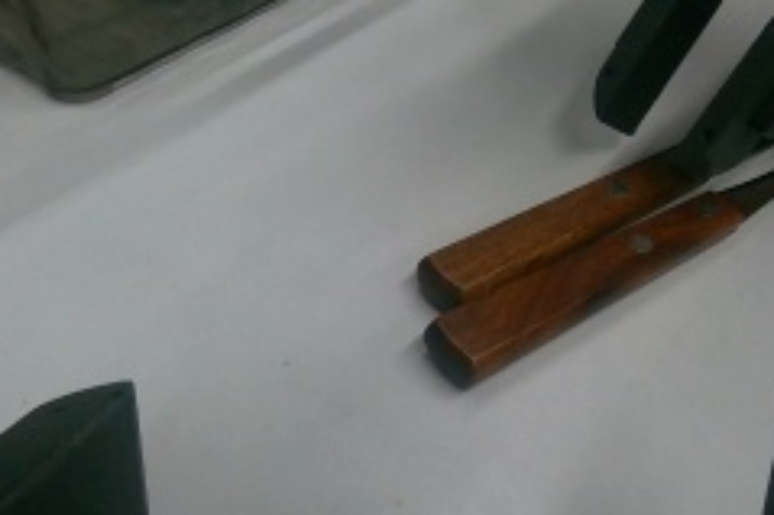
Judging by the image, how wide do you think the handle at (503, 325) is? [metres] Approx. 0.015 m
